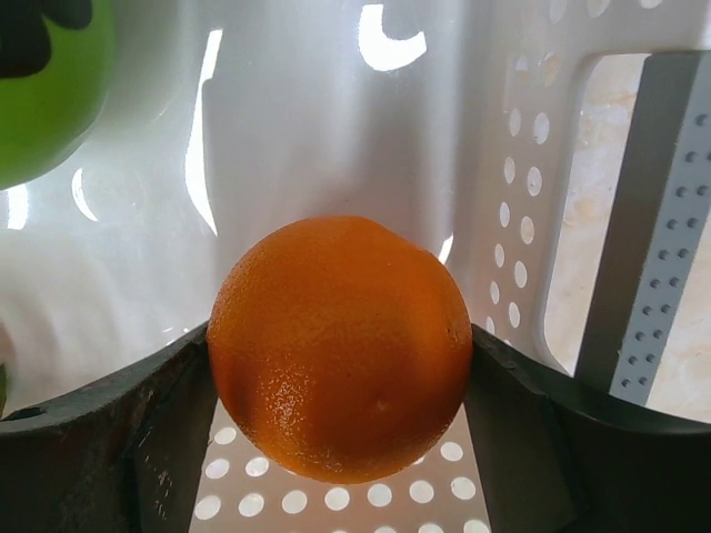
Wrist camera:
hey which is further back, the orange fruit or the white basket located at (420, 132) Answer: The white basket
Hey, how wide's the orange fruit? Answer: Around 70 millimetres
Report the point-to-point distance between the white basket located at (420, 132) and the orange fruit located at (339, 330). Answer: Around 85 millimetres
